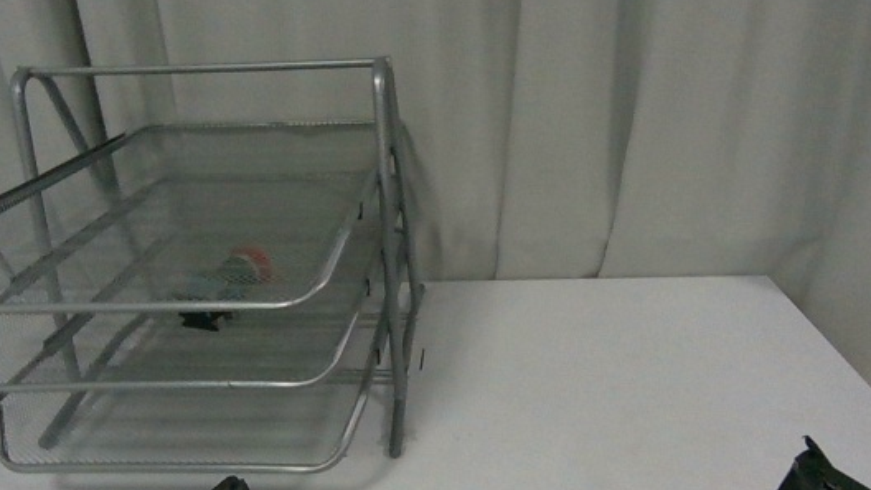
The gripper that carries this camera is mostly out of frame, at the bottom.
how far left-right is the rack located at (386, 258) relative to the hand left by 5 cm
Along the approach direction, how far is the rack located at (386, 258) past the fingertips? about 37 cm
